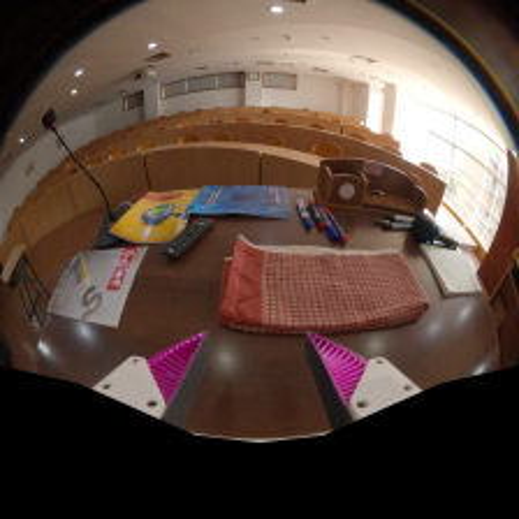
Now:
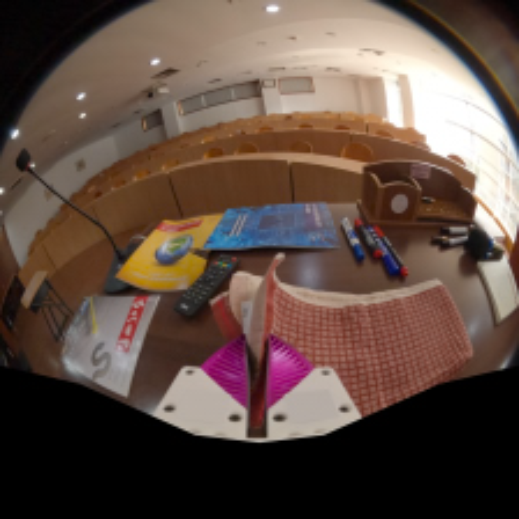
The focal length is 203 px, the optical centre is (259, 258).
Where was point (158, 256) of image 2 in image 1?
[145, 218]
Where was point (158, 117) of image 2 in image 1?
[140, 98]
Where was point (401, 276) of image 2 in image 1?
[342, 242]
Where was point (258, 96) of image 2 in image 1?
[240, 87]
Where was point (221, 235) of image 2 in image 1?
[199, 204]
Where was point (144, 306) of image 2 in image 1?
[134, 255]
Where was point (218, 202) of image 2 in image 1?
[188, 186]
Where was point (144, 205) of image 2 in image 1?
[117, 184]
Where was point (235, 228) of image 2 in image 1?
[210, 199]
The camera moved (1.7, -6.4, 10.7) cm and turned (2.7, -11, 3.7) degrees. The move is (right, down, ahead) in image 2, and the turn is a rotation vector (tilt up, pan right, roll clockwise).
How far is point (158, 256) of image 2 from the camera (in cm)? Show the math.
Match in image 1: (145, 218)
Lens distortion: too large to triangulate
Depth: about 44.3 cm
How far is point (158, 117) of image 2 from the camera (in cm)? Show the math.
Match in image 1: (140, 98)
Lens distortion: too large to triangulate
Depth: about 537.6 cm
